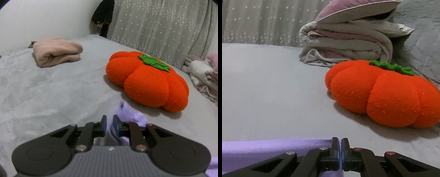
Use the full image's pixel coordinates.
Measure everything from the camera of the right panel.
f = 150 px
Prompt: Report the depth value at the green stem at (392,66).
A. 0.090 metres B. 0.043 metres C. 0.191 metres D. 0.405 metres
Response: D

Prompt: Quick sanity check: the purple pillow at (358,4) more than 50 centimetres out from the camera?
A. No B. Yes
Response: B

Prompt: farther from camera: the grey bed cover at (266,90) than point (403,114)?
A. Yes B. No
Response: A

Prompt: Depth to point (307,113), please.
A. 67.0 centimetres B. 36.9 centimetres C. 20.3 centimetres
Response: B

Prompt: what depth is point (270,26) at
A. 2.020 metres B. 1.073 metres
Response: A

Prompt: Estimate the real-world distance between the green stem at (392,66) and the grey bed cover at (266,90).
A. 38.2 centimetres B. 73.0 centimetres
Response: A

